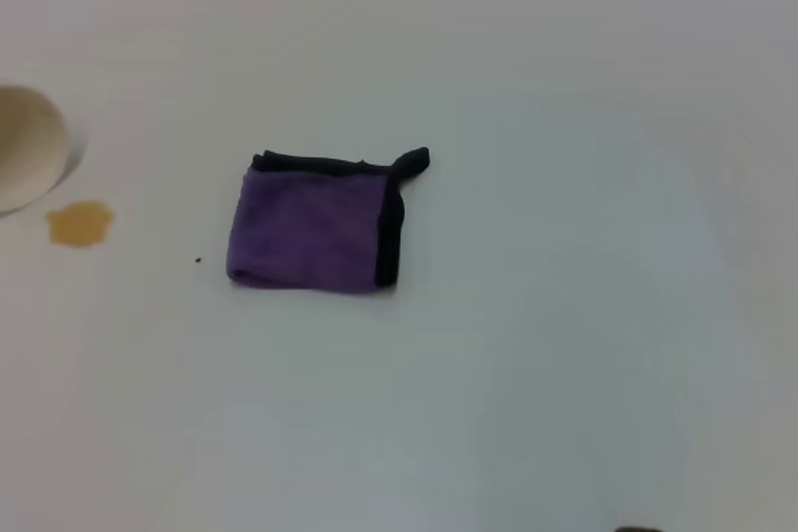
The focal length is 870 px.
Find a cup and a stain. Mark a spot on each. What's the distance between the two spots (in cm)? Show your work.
Cup: at (26, 150), depth ≈ 62.0 cm
Stain: at (79, 223), depth ≈ 59.7 cm
Gap across the image ≈ 7.2 cm
Depth gap = 62.0 − 59.7 = 2.3 cm
Distance = √(gap across the image² + depth gap²) = √(7.2² + 2.3²) = 7.6 cm
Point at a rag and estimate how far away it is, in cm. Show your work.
Position in the image: (318, 229)
Opposite edges: (236, 211), (402, 222)
Size in the image = √((402 − 236)² + (222 − 211)²) = 166 px
Real size ≈ 11.2 cm
Distance = focal length × real size ÷ size in the image = 870 × 11.2 ÷ 166 = 58.7 cm
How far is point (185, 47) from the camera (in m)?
0.689
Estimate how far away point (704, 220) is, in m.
0.608
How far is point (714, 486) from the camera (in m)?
0.506
